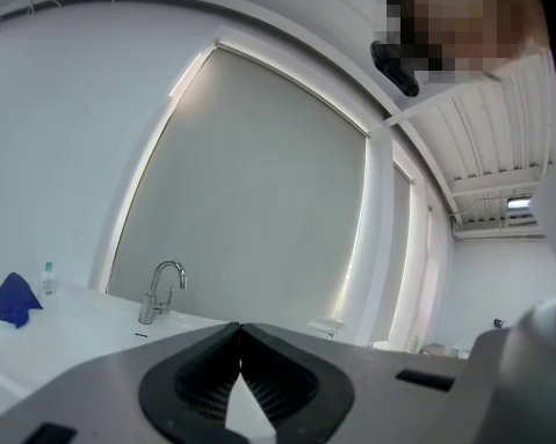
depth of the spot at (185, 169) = 779 mm
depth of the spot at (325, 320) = 392 mm
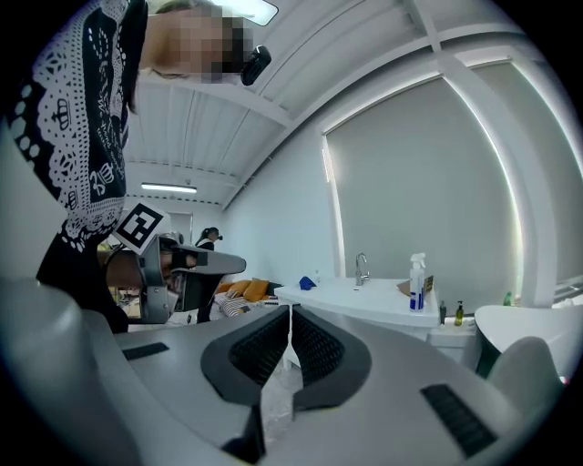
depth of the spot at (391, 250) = 968 mm
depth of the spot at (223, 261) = 197 mm
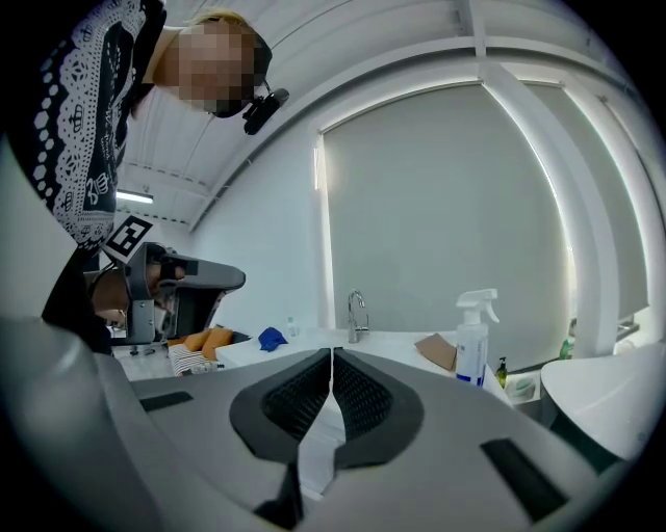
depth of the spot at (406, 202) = 825 mm
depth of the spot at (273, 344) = 696 mm
